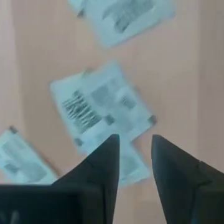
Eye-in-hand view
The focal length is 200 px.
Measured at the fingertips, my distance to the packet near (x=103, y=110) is six centimetres.
